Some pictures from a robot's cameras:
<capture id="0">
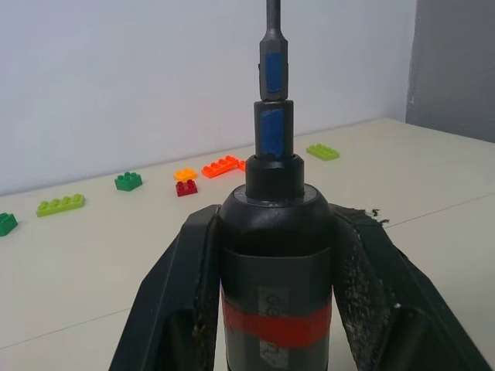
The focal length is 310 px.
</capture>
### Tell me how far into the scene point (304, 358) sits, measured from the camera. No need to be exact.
9 cm from the camera.

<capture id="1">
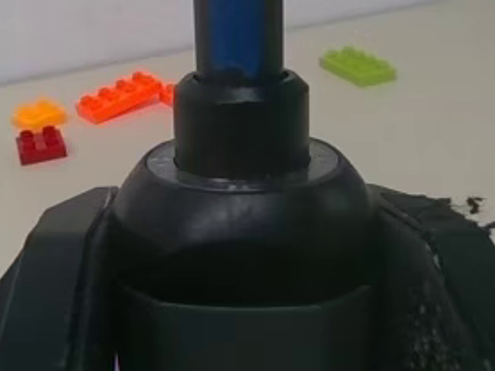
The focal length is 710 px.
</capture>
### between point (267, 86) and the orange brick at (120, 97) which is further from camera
I'd go with the orange brick at (120, 97).

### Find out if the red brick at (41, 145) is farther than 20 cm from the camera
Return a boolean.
True

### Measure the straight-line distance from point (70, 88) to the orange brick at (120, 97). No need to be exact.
8 cm or so.

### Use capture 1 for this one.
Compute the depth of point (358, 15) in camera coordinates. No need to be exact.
73 cm, roughly.

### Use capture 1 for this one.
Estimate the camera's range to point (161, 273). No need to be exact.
It's about 8 cm away.

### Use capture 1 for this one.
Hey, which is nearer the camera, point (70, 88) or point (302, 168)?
Should be point (302, 168).

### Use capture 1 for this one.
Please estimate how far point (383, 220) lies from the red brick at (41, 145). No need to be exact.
It's about 40 cm.

